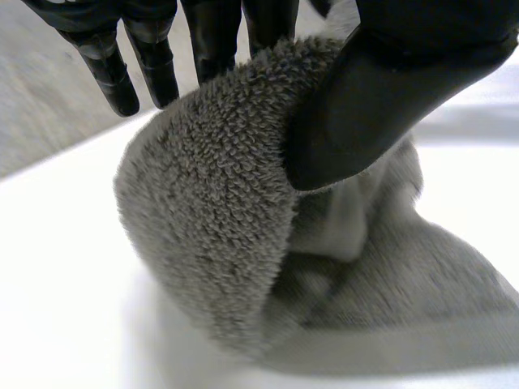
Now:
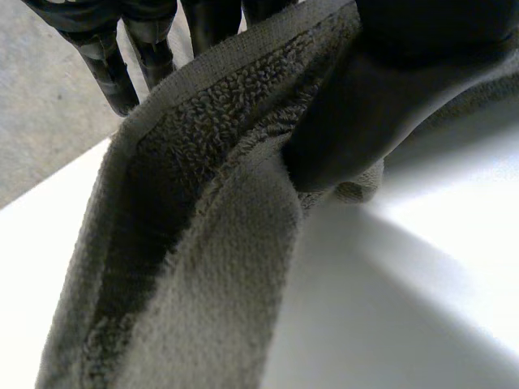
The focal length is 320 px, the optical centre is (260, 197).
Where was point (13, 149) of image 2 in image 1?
out of view
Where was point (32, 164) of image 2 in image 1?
out of view
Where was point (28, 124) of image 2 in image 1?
out of view
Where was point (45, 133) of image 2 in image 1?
out of view
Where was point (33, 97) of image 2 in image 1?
out of view
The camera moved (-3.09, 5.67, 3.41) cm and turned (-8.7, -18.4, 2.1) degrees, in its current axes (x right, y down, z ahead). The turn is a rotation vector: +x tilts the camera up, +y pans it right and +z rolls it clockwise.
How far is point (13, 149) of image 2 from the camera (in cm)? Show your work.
In image 1: out of view, so can't triangulate
Estimated depth ≈ 55.1 cm
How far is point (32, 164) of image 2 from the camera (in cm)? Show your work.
In image 1: out of view, so can't triangulate
Estimated depth ≈ 57.2 cm
